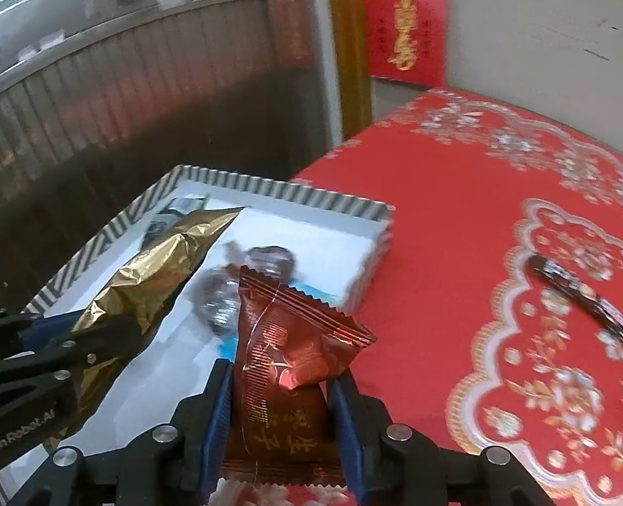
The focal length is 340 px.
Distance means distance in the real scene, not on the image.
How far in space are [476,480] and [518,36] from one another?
66.7 cm

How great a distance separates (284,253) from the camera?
0.734ft

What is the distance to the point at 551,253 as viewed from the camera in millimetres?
253

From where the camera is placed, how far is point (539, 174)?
1.127 ft

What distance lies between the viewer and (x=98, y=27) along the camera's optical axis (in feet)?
0.92

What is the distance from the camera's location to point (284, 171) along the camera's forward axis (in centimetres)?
67.8

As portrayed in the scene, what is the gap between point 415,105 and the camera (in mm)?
494

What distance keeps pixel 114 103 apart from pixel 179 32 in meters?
0.14

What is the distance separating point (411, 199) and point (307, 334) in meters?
0.25

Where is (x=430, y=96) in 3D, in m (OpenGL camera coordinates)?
(0.214, 0.277, -0.531)

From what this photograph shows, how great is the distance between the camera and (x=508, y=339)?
0.20 metres

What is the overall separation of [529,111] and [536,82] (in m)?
0.06

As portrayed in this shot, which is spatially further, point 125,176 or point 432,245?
point 125,176

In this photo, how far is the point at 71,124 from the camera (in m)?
0.32

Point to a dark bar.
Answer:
[585,299]

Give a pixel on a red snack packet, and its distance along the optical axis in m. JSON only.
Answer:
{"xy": [286, 360], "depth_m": 0.095}

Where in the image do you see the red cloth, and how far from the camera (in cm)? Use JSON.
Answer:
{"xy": [463, 233], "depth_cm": 27.8}

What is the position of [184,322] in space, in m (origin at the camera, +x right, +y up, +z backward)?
(-0.091, -0.050, -0.229)

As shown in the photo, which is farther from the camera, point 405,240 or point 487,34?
point 487,34

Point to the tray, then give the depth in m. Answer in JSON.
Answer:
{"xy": [297, 194], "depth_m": 0.278}

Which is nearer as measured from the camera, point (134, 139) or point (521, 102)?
point (134, 139)
